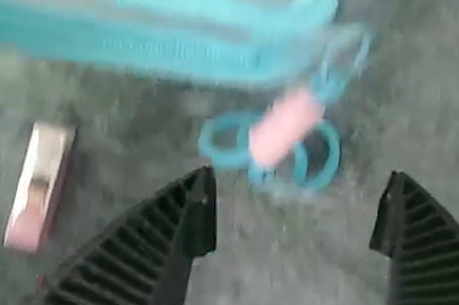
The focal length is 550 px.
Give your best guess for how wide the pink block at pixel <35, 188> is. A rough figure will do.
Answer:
2 centimetres
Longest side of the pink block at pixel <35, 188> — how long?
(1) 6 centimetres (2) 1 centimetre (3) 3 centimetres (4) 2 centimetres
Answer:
(1) 6 centimetres
